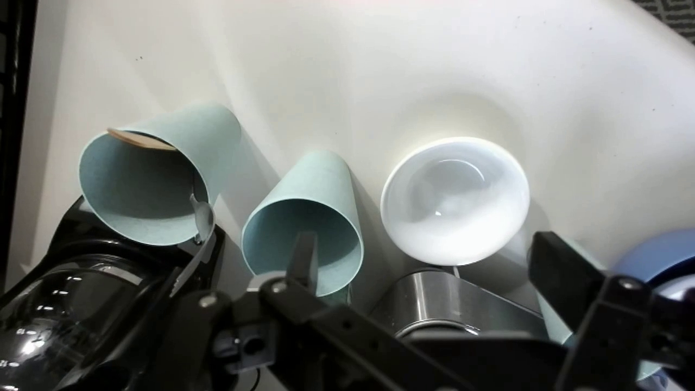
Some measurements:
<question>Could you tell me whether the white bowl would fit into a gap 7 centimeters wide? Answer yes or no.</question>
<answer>No</answer>
